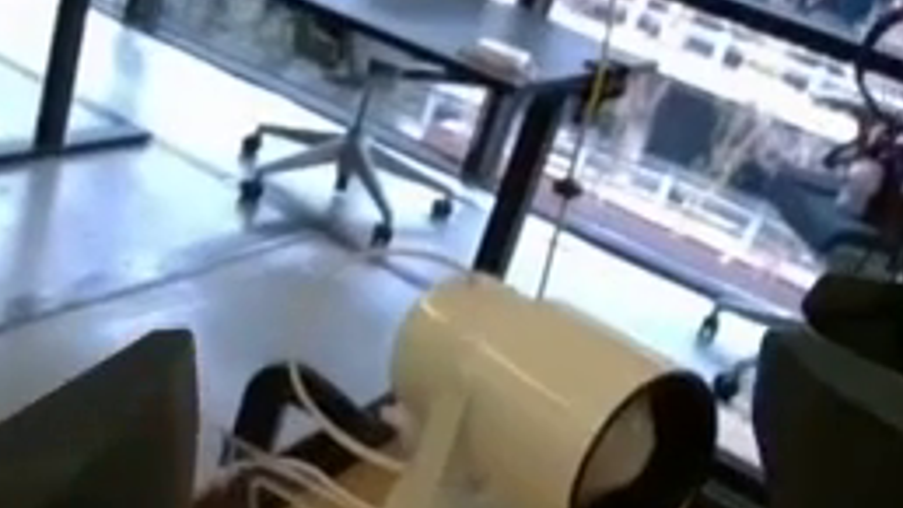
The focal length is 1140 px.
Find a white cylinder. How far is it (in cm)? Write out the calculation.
Position in the image: (547, 369)
Endpoints: (401, 332), (640, 465)
Span in pixels = √((640 − 401)² + (465 − 332)²) = 274 px
True span ≈ 14.1 cm
Depth = focal length × true span / span in pixels = 1140 × 14.1 / 274 = 58.7 cm
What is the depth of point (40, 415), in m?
0.084
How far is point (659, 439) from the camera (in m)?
0.579
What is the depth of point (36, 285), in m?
2.448
